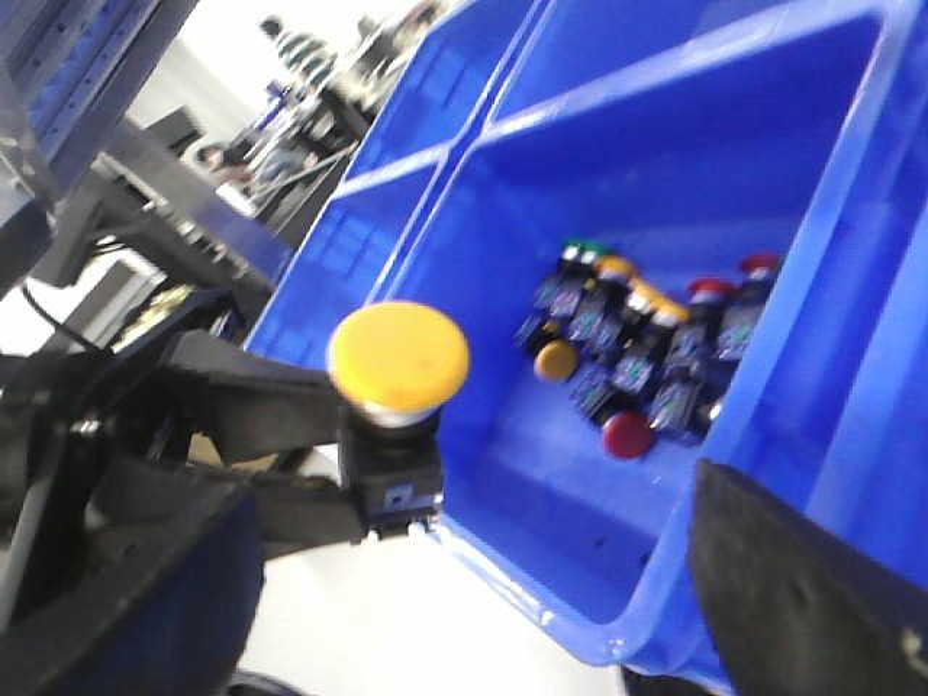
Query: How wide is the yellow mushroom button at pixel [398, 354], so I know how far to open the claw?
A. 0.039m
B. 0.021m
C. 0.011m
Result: A. 0.039m
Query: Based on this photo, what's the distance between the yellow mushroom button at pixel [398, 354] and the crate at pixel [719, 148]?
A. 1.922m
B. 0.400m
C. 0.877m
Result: B. 0.400m
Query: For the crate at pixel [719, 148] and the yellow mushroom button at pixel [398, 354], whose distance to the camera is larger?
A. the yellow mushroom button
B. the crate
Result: B. the crate
